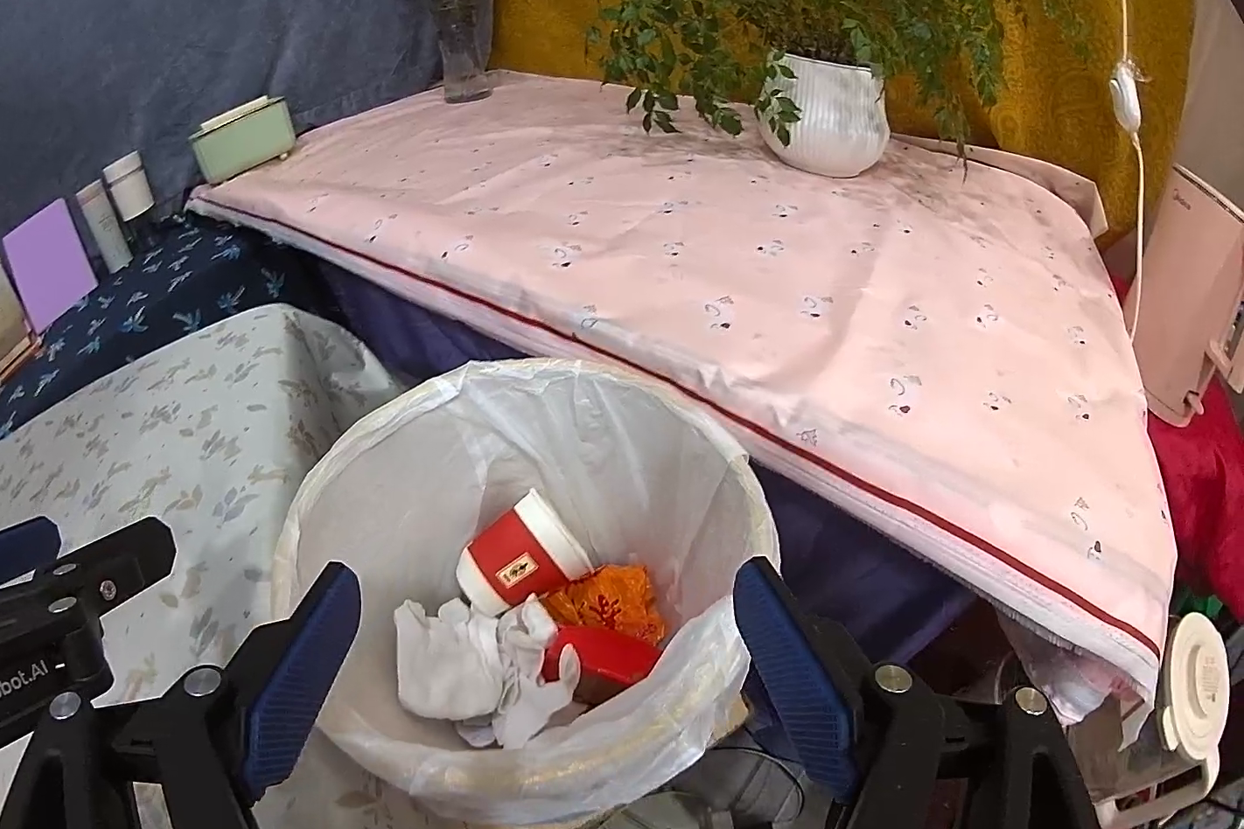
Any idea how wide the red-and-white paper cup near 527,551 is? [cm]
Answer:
6.3cm
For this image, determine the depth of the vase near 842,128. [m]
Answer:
0.443m
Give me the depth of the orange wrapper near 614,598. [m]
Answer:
0.401m
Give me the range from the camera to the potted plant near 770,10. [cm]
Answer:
44.2cm
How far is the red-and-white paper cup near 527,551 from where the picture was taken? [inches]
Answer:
14.8in
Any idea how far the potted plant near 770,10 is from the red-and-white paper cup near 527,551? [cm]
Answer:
62.6cm
